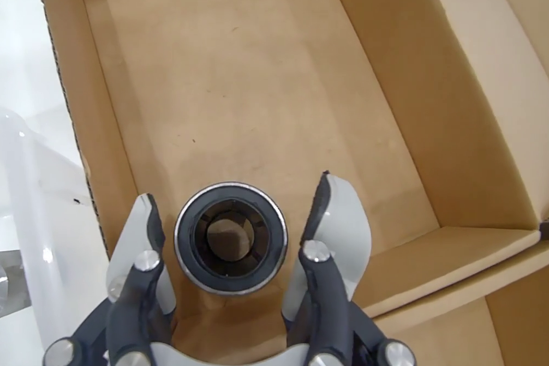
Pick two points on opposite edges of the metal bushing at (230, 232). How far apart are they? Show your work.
Actual span ≈ 4.9 cm
Edge pixels: (230, 182), (230, 294)
Span in the image = 294 − 182 = 112 px
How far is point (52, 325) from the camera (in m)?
0.086
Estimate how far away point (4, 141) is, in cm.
9.7
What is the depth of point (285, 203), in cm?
18.6
